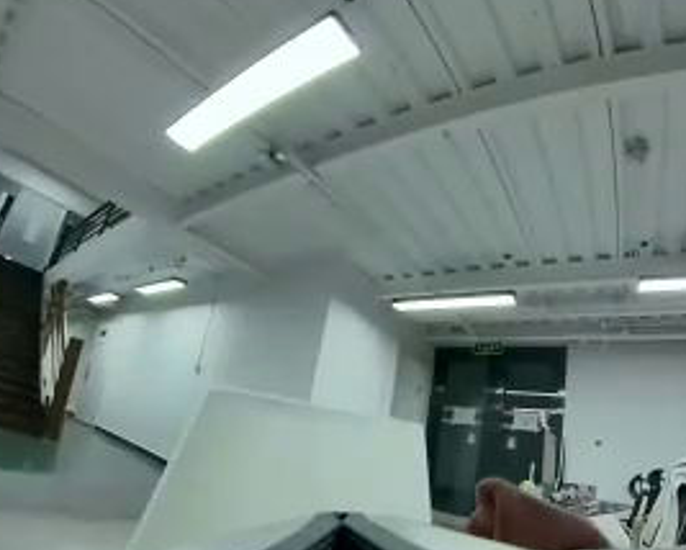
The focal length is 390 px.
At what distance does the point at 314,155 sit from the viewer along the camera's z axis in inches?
97.76

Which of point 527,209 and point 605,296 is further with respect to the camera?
point 605,296

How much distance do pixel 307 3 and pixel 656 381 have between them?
177.51 inches

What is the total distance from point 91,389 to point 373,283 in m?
4.804

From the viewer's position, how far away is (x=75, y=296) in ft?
16.481

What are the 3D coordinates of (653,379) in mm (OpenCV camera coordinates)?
(3302, 1002, 3383)

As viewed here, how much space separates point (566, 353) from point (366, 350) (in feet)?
7.728

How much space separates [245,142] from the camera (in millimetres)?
2612

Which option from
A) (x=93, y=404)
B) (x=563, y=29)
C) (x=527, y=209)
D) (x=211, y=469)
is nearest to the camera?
(x=211, y=469)

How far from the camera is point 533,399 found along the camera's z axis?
411.4cm

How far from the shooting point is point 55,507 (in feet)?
7.110

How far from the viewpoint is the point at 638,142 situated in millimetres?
1908

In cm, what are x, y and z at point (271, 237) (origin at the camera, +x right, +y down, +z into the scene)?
(-69.9, -37.1, 375.9)

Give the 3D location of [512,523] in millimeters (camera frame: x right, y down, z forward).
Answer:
(85, 119, 158)

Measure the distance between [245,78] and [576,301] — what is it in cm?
361.0

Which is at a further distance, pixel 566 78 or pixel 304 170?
pixel 304 170

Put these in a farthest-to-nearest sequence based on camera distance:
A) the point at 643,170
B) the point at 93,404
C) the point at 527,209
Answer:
the point at 93,404
the point at 527,209
the point at 643,170

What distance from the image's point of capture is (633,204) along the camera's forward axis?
234.4 centimetres

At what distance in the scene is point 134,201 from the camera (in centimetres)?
309.2

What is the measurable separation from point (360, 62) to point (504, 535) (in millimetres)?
2156

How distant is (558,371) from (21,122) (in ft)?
18.670

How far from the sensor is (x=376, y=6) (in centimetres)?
162.1

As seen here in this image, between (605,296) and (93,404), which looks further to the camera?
(93,404)
